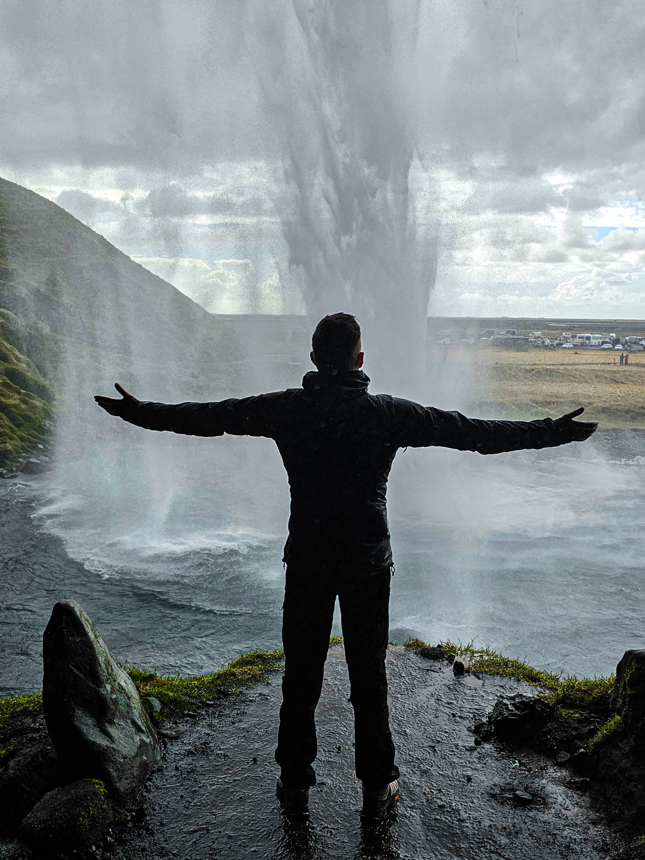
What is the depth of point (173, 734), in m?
5.789
